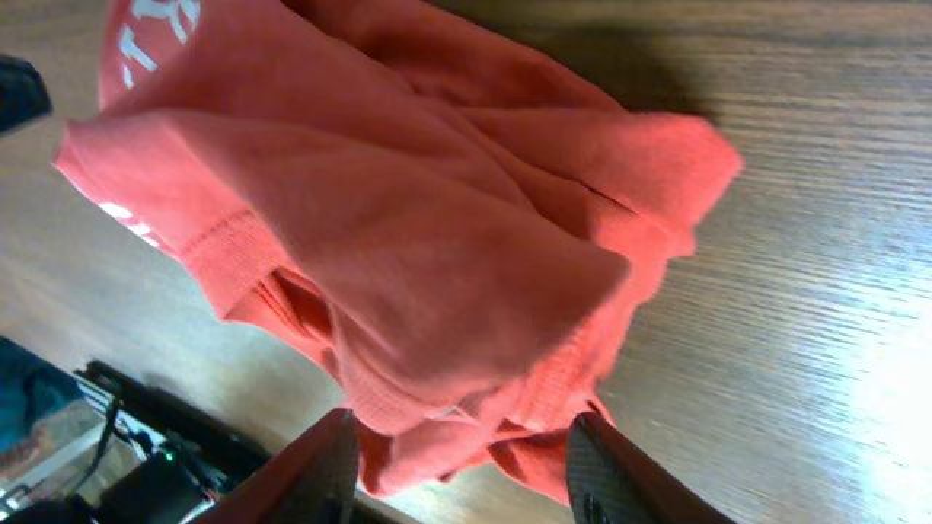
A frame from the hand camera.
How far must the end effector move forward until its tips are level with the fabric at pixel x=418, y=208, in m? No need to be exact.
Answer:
Approx. 0.02 m
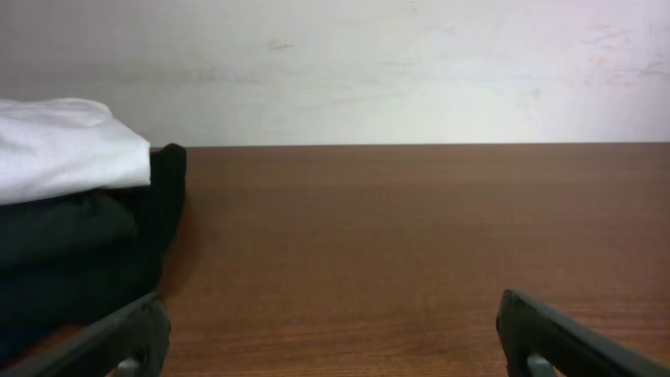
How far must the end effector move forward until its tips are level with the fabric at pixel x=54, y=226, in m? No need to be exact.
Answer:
Approx. 0.14 m
